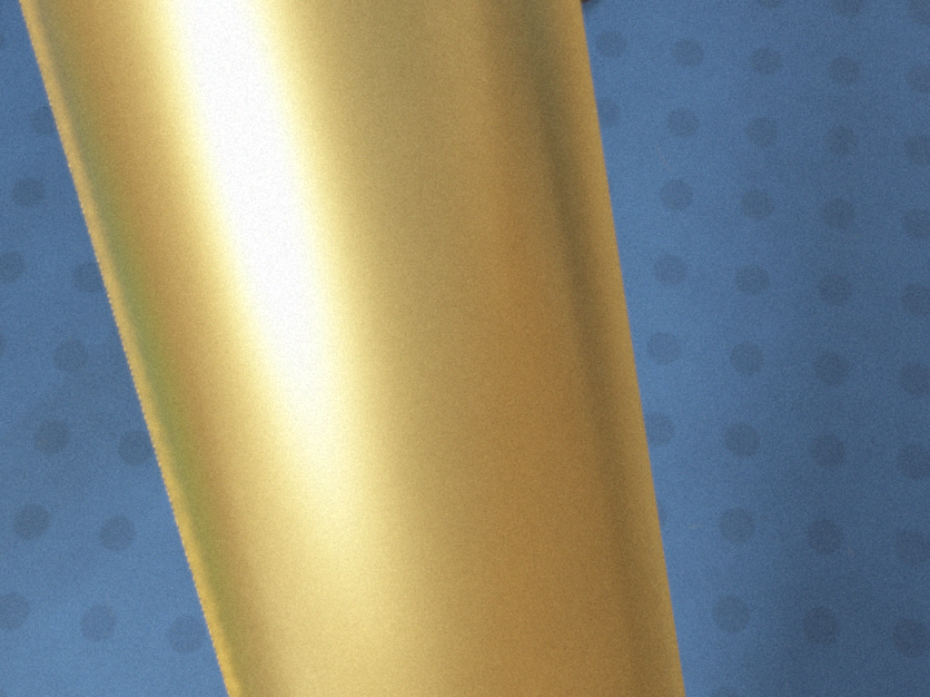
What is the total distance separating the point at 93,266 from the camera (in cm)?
48.9

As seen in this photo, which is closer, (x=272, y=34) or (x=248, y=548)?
(x=272, y=34)

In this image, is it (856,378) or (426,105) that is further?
(856,378)

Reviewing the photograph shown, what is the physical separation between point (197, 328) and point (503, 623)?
4.5cm

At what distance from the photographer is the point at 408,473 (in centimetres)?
11.6

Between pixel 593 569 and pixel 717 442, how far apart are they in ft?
1.151

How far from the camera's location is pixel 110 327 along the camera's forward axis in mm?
481

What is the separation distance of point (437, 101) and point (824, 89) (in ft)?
1.466

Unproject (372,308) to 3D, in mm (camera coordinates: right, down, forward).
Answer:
(-9, -4, 111)

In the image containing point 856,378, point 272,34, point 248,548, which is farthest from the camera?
point 856,378

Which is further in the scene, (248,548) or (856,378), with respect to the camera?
(856,378)

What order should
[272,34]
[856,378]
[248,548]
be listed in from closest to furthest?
[272,34], [248,548], [856,378]

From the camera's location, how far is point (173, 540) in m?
0.456

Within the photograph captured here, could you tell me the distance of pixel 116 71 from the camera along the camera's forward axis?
0.350 feet

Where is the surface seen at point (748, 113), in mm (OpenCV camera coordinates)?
(127, -105, 509)

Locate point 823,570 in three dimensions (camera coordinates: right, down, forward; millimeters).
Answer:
(143, 88, 453)

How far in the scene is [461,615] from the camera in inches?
4.80

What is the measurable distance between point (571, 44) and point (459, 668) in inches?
2.68

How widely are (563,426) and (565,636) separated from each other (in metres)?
0.025

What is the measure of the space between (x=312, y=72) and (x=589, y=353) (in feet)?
0.141

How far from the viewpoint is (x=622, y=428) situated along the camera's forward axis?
13.2 cm

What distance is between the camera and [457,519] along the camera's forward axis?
119 millimetres

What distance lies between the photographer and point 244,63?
0.337 feet
